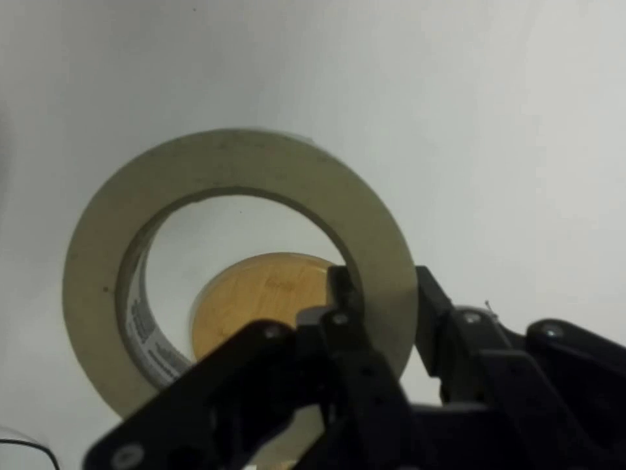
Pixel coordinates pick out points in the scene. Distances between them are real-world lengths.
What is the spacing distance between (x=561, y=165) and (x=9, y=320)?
46.2 cm

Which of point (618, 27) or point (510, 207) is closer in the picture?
point (618, 27)

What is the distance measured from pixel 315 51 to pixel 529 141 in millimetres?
158

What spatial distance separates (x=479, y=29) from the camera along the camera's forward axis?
0.308 meters

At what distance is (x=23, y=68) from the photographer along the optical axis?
0.319 meters

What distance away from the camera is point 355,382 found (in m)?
0.095

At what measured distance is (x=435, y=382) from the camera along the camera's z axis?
42.2 centimetres

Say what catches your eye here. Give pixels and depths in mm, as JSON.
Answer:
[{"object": "tape", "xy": [93, 288], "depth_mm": 145}]

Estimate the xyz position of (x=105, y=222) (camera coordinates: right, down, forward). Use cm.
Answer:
(-6.2, -0.4, 13.9)

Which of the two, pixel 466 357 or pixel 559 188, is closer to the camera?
pixel 466 357

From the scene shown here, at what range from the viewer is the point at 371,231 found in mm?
145

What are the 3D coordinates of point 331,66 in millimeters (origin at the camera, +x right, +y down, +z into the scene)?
(12, -111, 317)

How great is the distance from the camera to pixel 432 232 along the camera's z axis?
1.198 feet

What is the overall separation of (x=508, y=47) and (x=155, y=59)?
22.9cm

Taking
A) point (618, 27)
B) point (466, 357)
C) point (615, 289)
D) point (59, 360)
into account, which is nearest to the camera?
point (466, 357)

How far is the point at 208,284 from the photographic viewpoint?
38.7 cm

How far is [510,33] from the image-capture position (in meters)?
0.309

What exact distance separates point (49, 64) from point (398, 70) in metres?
0.236
